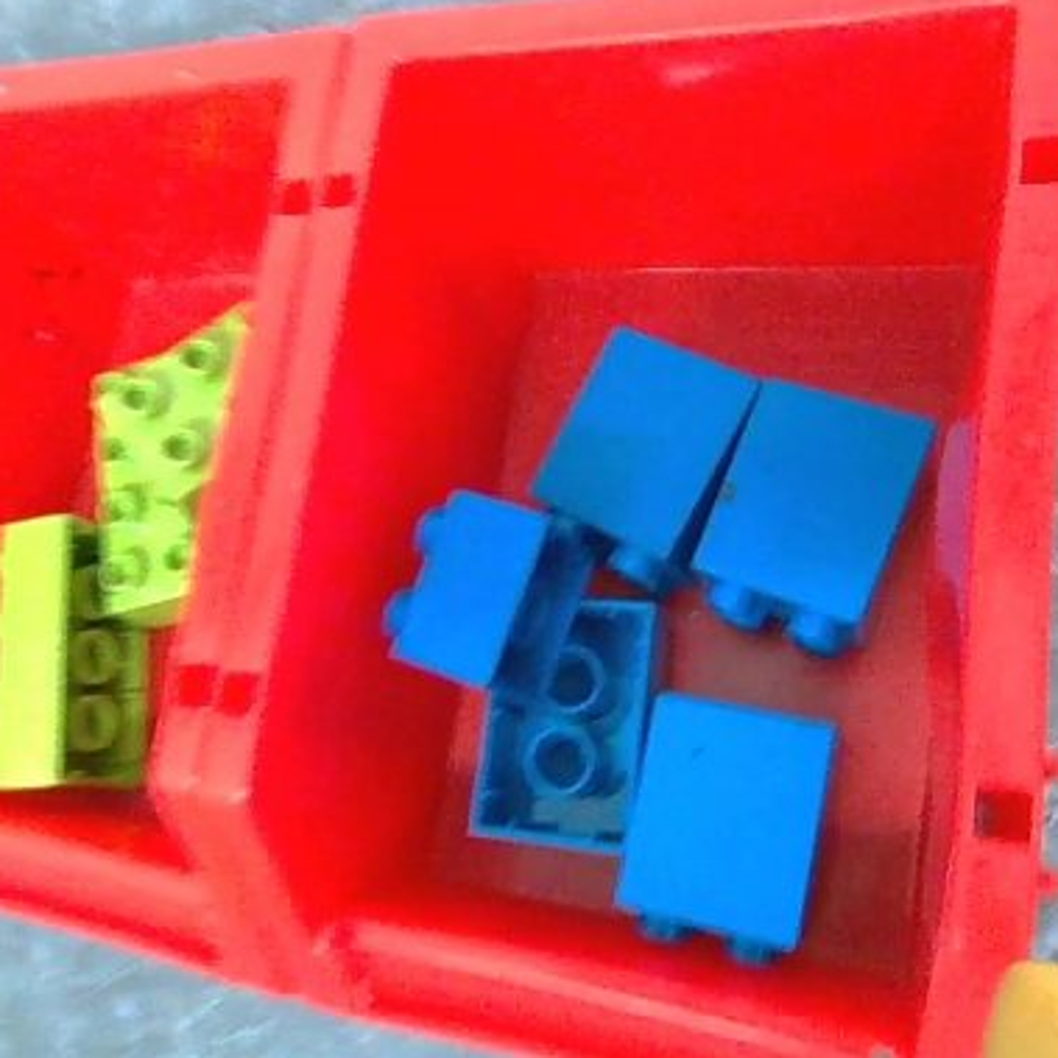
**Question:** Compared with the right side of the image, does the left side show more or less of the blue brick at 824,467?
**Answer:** Less.

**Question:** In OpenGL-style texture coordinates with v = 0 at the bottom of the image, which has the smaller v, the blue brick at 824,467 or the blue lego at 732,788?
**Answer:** The blue lego.

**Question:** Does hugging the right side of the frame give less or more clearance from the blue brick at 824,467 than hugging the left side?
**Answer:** Less.

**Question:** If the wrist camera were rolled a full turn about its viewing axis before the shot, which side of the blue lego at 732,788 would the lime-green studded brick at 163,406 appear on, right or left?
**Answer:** Left.

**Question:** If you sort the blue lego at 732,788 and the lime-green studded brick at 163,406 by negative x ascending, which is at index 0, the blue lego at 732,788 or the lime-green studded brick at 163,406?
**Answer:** The blue lego.

